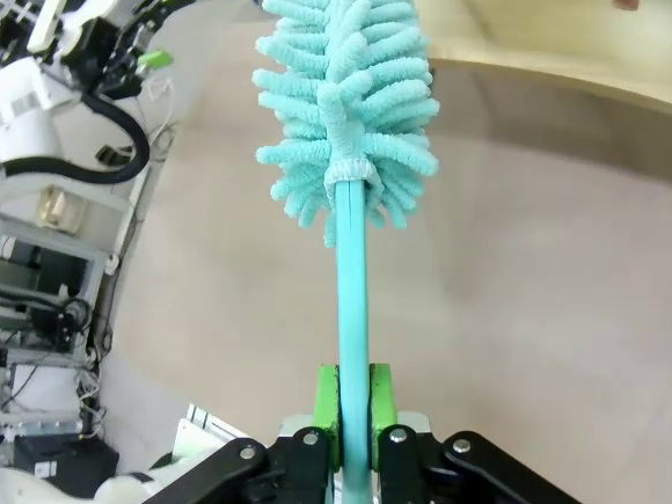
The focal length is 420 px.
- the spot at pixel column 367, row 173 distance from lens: 13.3 cm.
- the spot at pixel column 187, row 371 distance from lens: 57.8 cm.
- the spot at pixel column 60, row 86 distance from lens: 44.9 cm.
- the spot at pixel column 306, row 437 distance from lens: 10.4 cm.
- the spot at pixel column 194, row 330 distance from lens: 58.6 cm.
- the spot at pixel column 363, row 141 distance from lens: 13.6 cm.
